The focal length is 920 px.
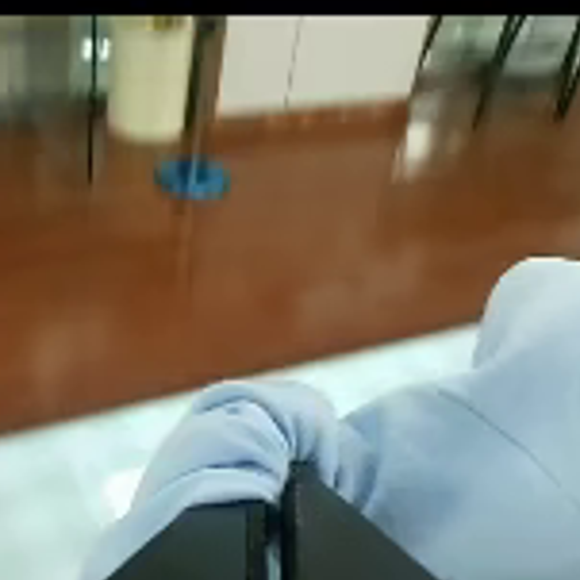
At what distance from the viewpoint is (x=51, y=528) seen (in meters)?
0.85

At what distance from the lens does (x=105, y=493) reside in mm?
891

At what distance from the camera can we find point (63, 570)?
0.81 m

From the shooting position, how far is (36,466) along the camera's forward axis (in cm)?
90.4

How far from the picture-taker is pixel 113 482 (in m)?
0.90
